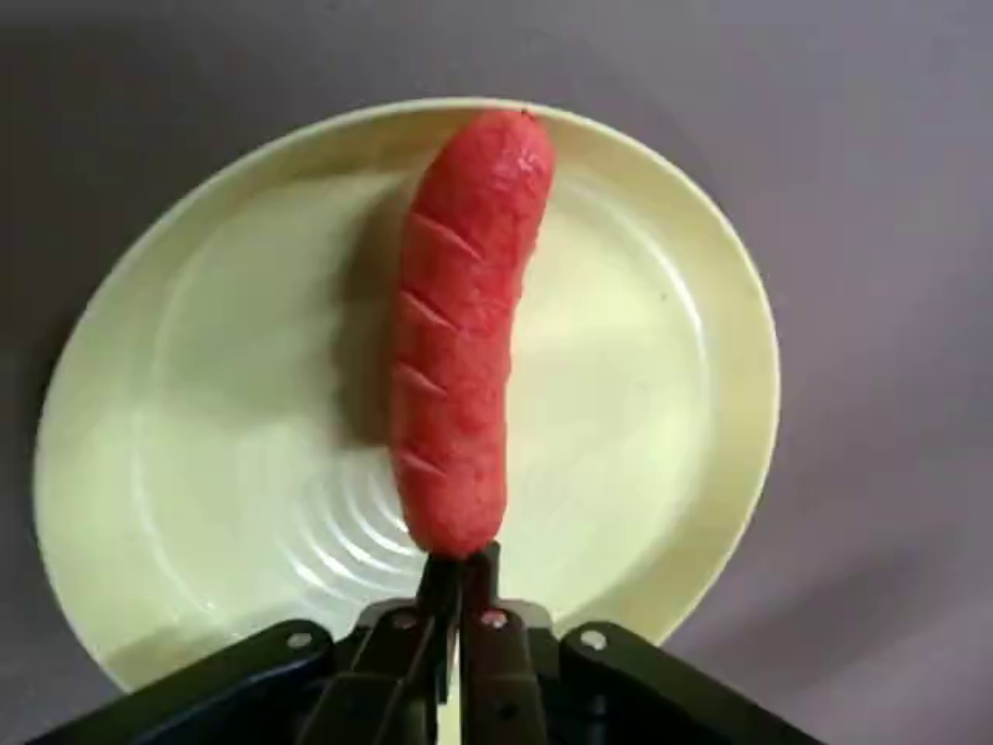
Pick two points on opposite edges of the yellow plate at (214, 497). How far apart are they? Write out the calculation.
Actual size ≈ 18.5 cm
Opposite edges: (44, 414), (777, 349)
Size in the image = √((777 − 44)² + (414 − 349)²) = 736 px
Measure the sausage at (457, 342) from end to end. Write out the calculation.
Actual size ≈ 9.1 cm
Opposite edges: (429, 550), (490, 111)
Size in the image = √((490 − 429)² + (550 − 111)²) = 443 px
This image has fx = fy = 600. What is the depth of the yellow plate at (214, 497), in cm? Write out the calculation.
Depth = focal length × actual size ÷ size in the image = 600 × 18.5 ÷ 736 = 15.1 cm
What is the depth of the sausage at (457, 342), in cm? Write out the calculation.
Depth = focal length × actual size ÷ size in the image = 600 × 9.1 ÷ 443 = 12.3 cm
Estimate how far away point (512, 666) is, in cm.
9.2
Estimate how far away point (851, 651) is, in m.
0.279
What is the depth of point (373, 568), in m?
0.167
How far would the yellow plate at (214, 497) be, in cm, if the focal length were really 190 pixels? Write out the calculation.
Depth = focal length × actual size ÷ size in the image = 190 × 18.5 ÷ 736 = 4.8 cm
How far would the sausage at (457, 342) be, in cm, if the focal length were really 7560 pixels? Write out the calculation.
Depth = focal length × actual size ÷ size in the image = 7560 × 9.1 ÷ 443 = 155.3 cm
